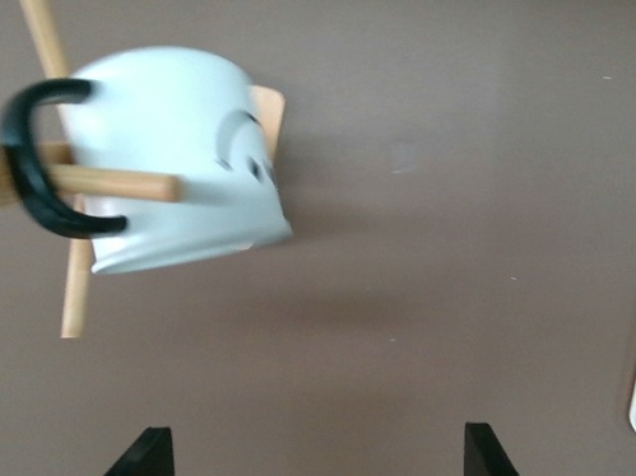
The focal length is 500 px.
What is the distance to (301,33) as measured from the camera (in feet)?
1.54

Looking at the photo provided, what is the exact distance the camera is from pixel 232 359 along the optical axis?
20.99 inches

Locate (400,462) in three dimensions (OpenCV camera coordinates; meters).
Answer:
(0.095, 0.257, 0.551)

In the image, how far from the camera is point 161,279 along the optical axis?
0.52 metres

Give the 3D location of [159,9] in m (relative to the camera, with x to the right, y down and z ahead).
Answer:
(-0.146, -0.212, 0.471)

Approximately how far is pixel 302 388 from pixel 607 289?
1.139 ft

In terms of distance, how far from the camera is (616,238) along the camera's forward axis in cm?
49.8

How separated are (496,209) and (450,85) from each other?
0.433ft

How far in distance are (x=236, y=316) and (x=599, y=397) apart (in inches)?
16.37

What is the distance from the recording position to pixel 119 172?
0.18 meters

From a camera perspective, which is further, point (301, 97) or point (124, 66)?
point (301, 97)

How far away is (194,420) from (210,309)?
13.0 centimetres

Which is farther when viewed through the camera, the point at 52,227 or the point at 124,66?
the point at 124,66

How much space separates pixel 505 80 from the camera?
47.2 centimetres

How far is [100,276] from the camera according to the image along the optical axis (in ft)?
1.71

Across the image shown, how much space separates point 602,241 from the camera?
499mm

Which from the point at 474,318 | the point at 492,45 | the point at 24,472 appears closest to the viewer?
the point at 492,45
